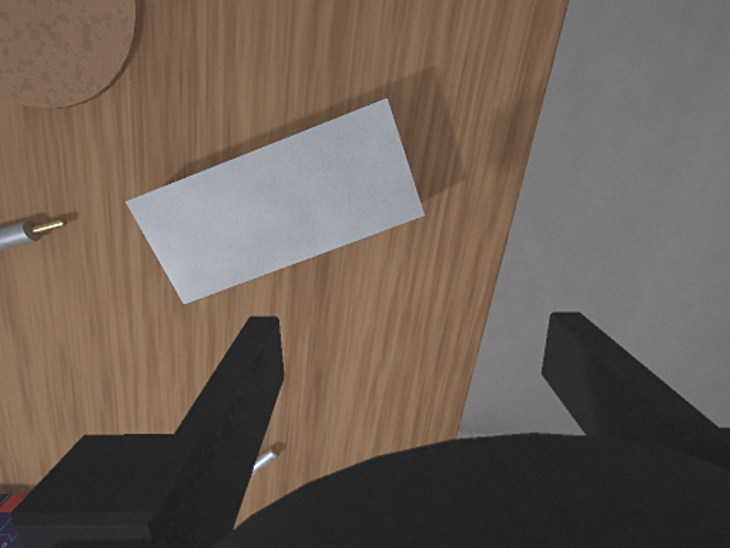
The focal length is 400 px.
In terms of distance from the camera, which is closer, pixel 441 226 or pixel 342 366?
pixel 441 226

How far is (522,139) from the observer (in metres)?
0.204

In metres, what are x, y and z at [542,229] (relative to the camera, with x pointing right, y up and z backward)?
(0.473, 0.120, -1.055)

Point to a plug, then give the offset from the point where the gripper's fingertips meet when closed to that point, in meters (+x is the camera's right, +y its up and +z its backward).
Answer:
(26,233), offset (-0.186, 0.043, -0.079)

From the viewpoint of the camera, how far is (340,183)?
18.1 centimetres

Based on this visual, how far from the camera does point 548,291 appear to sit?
111.5 centimetres

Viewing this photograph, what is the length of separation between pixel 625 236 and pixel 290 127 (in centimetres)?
114.5

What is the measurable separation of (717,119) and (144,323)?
131.9 centimetres

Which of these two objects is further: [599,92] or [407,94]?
[599,92]

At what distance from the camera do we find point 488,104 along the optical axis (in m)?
0.198

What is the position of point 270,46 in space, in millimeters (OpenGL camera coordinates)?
(-45, 107, -186)

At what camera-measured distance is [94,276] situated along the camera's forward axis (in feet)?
0.719

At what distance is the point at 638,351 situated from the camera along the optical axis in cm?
119.0

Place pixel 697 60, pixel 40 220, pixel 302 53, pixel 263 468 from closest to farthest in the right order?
pixel 302 53, pixel 40 220, pixel 263 468, pixel 697 60

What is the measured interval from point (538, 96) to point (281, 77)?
0.127 metres

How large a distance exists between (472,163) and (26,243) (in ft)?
0.772

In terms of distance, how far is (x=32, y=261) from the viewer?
0.215 m

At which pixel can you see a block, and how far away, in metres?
[281,203], 0.183 metres

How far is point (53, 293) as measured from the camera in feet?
0.726
